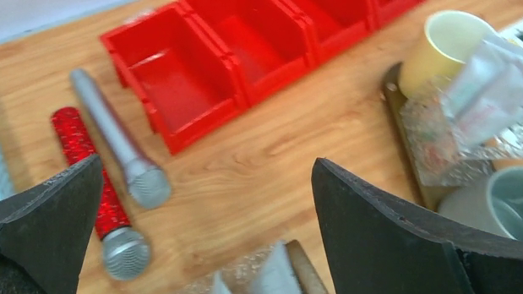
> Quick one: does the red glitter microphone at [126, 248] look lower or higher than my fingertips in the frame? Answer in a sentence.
In the frame, the red glitter microphone at [126, 248] appears lower than the fingertips.
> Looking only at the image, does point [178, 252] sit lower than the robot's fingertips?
Yep.
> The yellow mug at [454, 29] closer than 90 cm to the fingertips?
Yep.
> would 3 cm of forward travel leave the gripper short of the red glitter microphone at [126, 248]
Yep.
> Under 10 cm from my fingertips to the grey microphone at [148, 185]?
Nope.
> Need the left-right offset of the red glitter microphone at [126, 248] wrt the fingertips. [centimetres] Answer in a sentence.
The TCP must translate sideways to align with the red glitter microphone at [126, 248], by 8.6 cm left.
